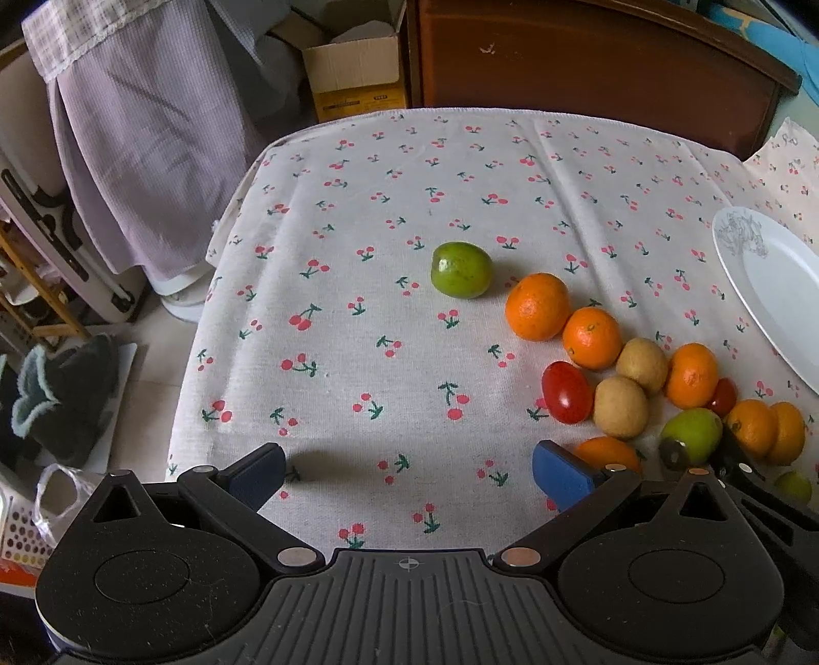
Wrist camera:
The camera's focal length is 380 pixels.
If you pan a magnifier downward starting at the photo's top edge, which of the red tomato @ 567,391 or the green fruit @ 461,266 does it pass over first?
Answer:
The green fruit.
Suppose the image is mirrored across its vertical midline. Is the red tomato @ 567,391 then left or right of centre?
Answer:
Left.
